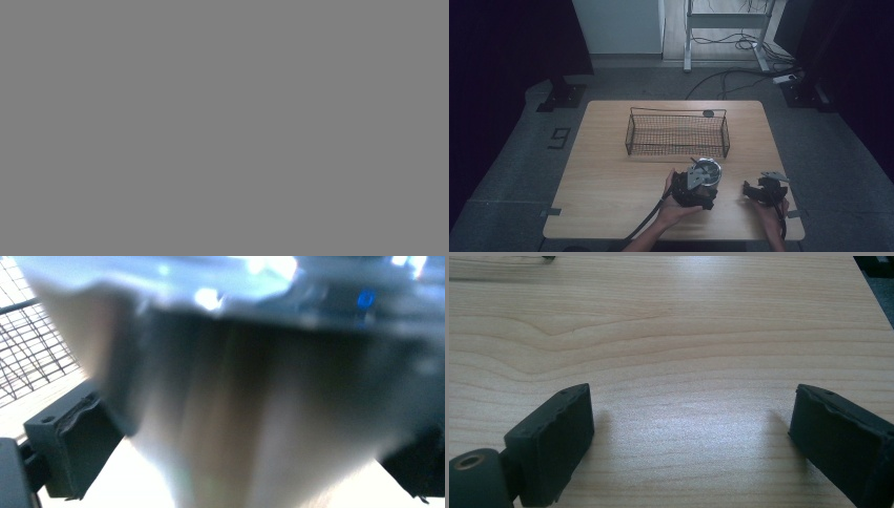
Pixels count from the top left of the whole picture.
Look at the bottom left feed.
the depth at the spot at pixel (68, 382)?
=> 20.5 cm.
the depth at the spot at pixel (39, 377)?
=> 20.7 cm.
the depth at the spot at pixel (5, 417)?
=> 18.2 cm.
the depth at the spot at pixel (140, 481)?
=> 15.6 cm.
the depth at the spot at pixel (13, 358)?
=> 22.1 cm.
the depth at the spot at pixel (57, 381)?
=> 20.5 cm.
